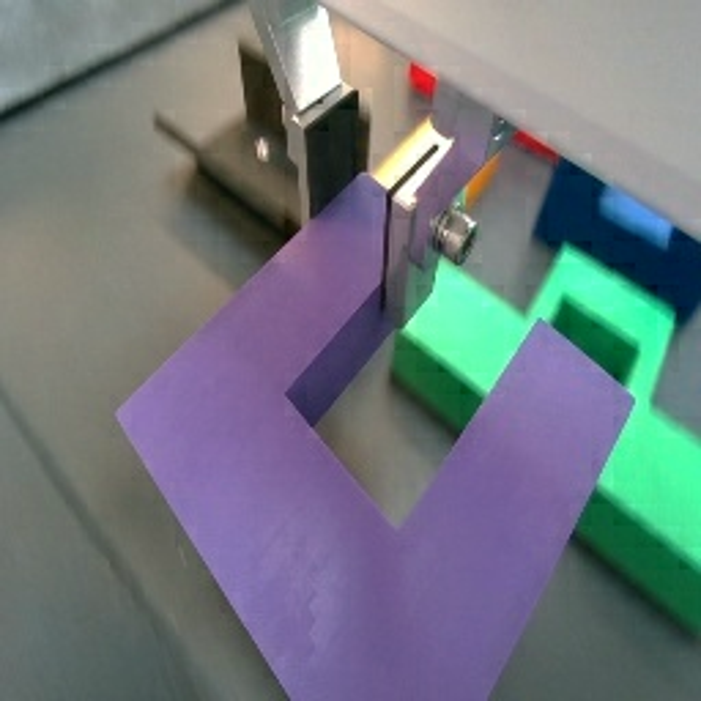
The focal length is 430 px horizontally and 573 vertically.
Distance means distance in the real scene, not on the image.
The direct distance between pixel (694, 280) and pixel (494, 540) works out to 22.2 cm.
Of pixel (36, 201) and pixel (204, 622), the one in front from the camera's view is pixel (204, 622).
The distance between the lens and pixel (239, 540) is 11.0 cm.
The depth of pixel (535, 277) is 27.7 cm.
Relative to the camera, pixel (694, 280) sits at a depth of 24.3 cm.
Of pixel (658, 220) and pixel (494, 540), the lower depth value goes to pixel (494, 540).
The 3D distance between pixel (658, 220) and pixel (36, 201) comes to 40.9 cm.
